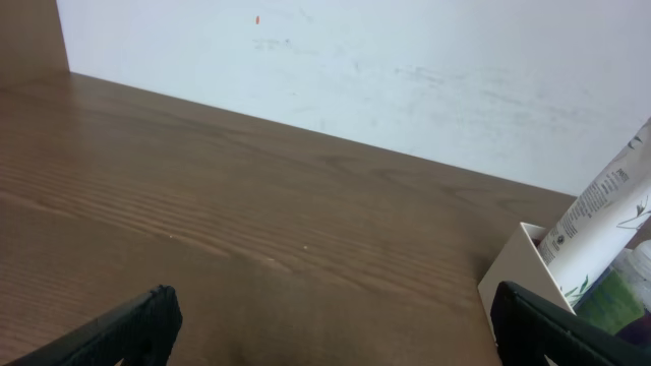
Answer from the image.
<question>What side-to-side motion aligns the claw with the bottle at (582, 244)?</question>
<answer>Right 19.5 cm.</answer>
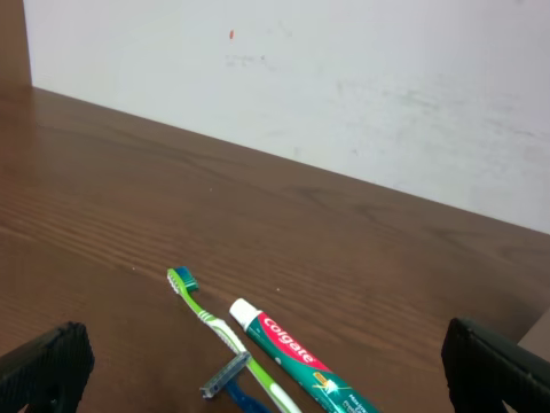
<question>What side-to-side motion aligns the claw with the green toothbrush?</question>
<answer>Left 6.9 cm.</answer>
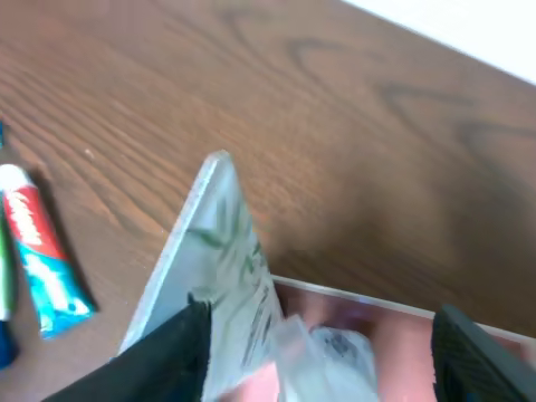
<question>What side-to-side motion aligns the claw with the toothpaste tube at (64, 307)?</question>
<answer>Left 18.7 cm.</answer>
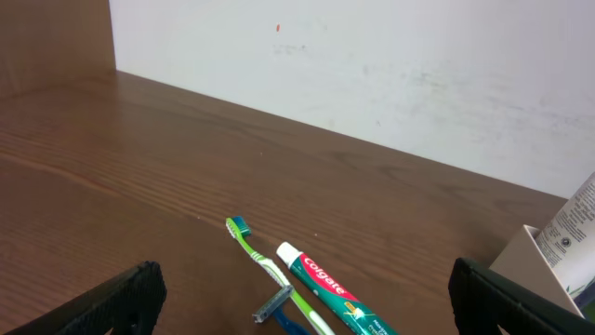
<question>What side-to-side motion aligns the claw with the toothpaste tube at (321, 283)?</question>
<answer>Right 2.0 cm.</answer>
